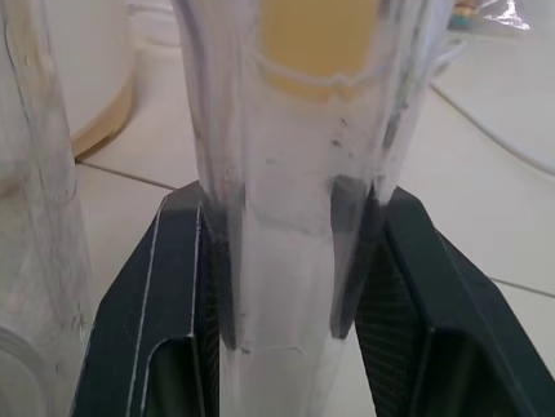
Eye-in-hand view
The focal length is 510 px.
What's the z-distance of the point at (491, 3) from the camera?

0.355 metres

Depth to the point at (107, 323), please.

0.061 metres

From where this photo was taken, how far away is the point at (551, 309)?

0.204 metres

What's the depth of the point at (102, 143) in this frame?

0.248 metres

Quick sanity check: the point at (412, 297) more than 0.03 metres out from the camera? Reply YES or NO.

YES

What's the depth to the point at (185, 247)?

0.069 metres

